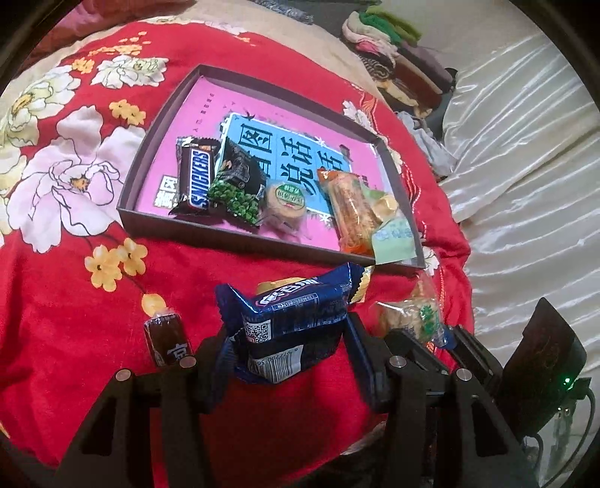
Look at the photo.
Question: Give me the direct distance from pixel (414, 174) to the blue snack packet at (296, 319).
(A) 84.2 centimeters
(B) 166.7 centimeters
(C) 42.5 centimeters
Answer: C

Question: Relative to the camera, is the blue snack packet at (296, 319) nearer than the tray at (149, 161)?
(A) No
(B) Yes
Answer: B

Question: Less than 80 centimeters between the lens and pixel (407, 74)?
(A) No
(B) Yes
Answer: A

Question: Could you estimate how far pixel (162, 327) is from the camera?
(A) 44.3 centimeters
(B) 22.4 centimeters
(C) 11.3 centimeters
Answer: C

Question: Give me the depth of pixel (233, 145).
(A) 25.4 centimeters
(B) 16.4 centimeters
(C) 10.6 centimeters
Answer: B

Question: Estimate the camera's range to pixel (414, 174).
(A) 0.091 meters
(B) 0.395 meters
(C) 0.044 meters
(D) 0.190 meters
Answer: B

